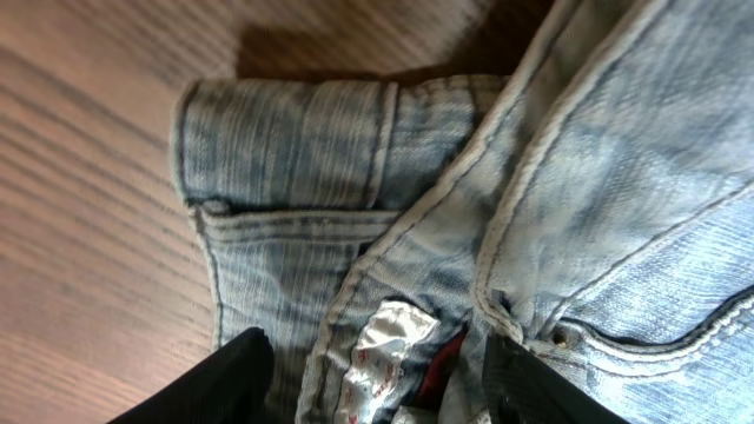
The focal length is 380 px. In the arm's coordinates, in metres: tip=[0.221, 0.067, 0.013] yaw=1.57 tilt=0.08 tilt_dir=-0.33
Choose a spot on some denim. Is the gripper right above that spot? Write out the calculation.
Denim: at (527, 201)
Where the gripper would land: (376, 314)
Offset right in the picture: about 0.034 m
Offset up in the picture: about 0.036 m
Picture right, in the arm's axes = (cos(yaw), sin(yaw)) = (cos(1.57), sin(1.57)) = (0.001, 1.000)
Picture up, in the arm's axes = (-sin(yaw), cos(yaw)) = (-1.000, 0.001)
Move = offset right * picture right + offset up * picture up = 0.034 * (0.001, 1.000) + 0.036 * (-1.000, 0.001) = (-0.036, 0.034) m
New position = tip + move = (0.221, 0.067) + (-0.036, 0.034) = (0.185, 0.101) m
Distance to move = sqrt((-0.036)^2 + 0.034^2) = 0.050 m
Lined up (within 0.02 m)? 0.050 >= 0.02, so no
